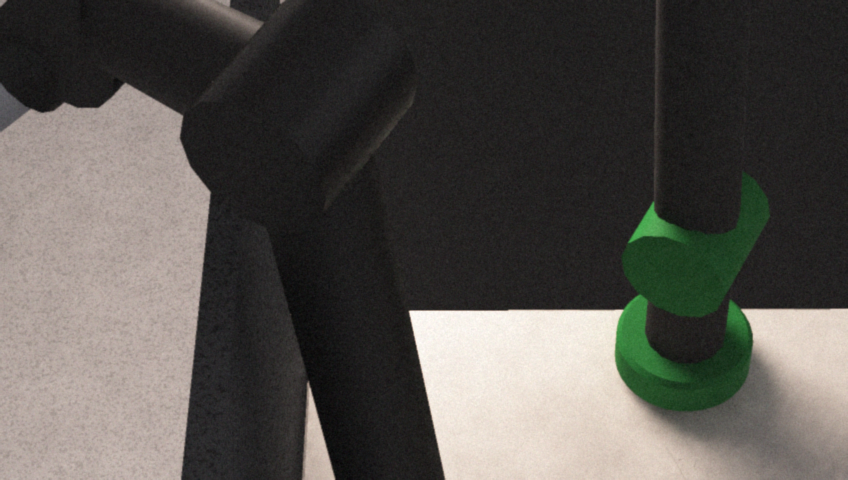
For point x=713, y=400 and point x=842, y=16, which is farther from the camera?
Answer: point x=842, y=16
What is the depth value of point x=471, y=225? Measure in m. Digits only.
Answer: 2.08
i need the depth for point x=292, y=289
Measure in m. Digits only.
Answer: 1.16
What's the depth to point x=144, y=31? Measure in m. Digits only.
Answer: 1.19
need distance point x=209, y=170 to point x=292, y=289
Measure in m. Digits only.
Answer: 0.10
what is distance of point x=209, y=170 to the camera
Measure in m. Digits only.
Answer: 1.10
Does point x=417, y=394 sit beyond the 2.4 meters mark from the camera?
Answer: No
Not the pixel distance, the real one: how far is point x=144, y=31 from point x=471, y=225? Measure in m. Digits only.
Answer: 0.92
